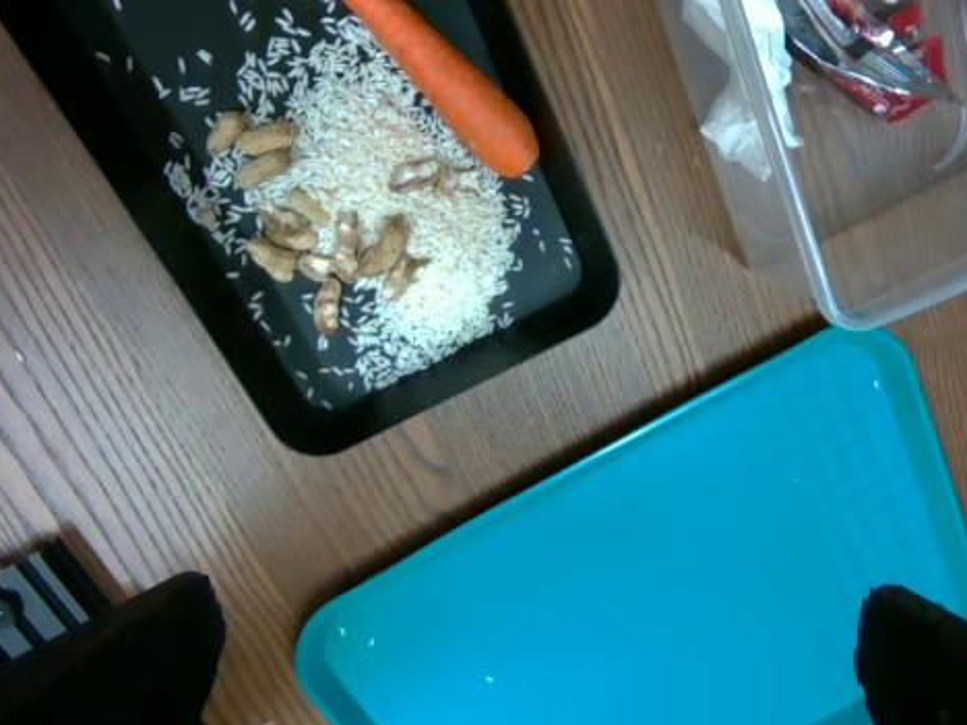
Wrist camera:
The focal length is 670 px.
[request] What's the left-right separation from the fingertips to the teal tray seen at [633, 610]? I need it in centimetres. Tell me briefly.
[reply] About 5.9 cm to the right.
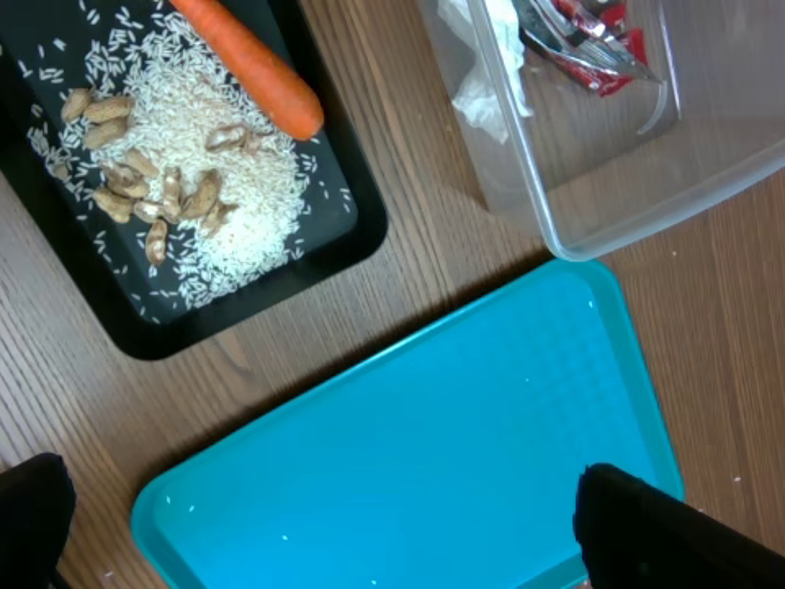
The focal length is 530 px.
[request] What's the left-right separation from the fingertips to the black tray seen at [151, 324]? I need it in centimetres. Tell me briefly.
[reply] About 11.8 cm to the left.
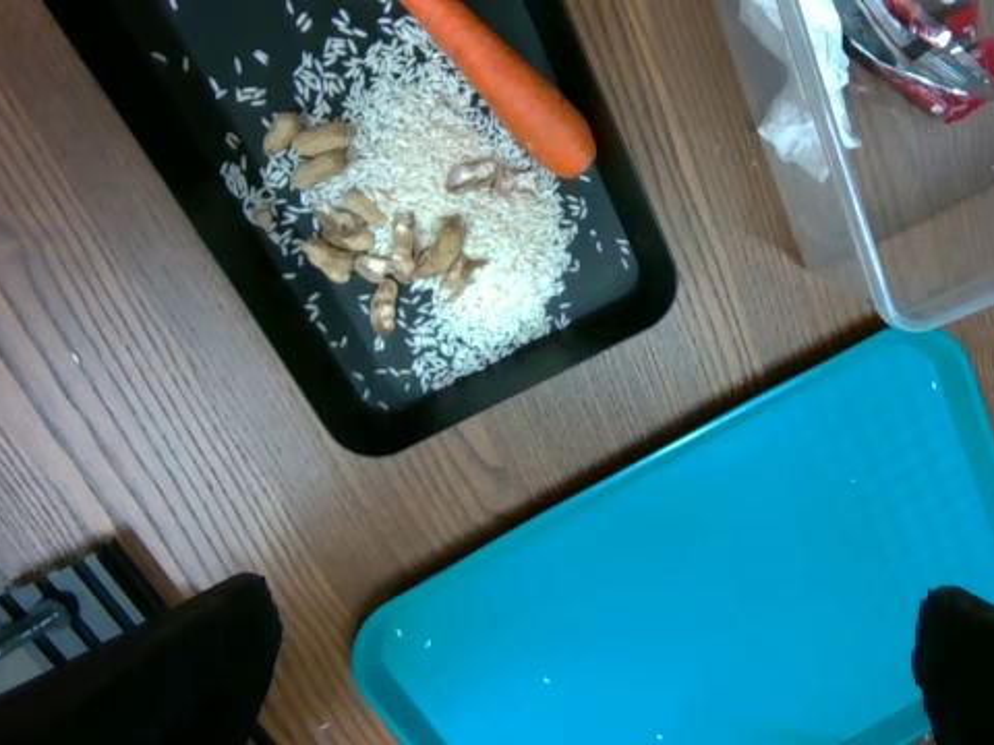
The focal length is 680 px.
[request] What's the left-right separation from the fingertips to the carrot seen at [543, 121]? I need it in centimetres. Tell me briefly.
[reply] About 2.6 cm to the left.
